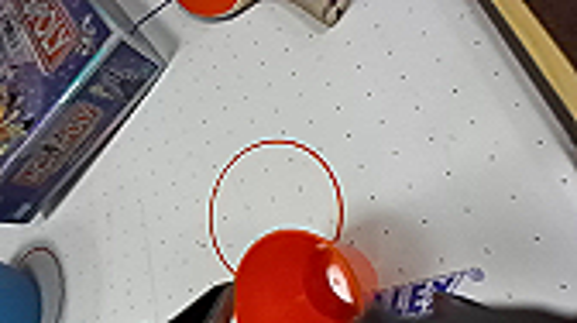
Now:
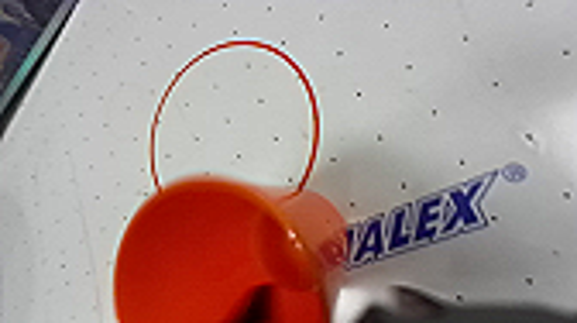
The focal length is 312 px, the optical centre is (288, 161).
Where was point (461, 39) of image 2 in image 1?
[446, 172]
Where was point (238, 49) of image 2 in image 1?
[285, 146]
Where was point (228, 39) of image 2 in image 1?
[276, 138]
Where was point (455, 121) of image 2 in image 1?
[439, 230]
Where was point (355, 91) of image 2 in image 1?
[370, 194]
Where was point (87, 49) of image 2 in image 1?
[162, 121]
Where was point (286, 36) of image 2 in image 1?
[321, 144]
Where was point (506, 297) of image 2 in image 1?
out of view
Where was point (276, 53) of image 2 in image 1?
[314, 155]
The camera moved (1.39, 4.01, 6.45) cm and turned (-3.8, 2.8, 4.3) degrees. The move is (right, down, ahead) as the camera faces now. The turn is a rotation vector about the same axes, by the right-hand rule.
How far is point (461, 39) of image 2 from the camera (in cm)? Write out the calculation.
Match in image 1: (446, 172)
Lens distortion: small
Without the rotation = (446, 172) rotated by (3.8, -2.8, -4.3) degrees = (427, 140)
Shift in y = 140 - 39 = 101 px
Pixels from centre = 140 - 161 = -21 px
Depth = (focal length · move down - pixels from centre · move ahead) / shift = (312 · 4.01 - (-21) · 6.45) / 101 = (1251.12 - (-135.45)) / 101 = 1386.57 / 101 = 13.7 cm
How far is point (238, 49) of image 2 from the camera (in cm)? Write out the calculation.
Match in image 1: (285, 146)
Lens distortion: small
Without the rotation = (285, 146) rotated by (3.8, -2.8, -4.3) degrees = (268, 126)
Shift in y = 126 - 49 = 77 px
Pixels from centre = 126 - 161 = -35 px
Depth = (focal length · move down - pixels from centre · move ahead) / shift = (312 · 4.01 - (-35) · 6.45) / 77 = (1251.12 - (-225.75)) / 77 = 1476.87 / 77 = 19.2 cm
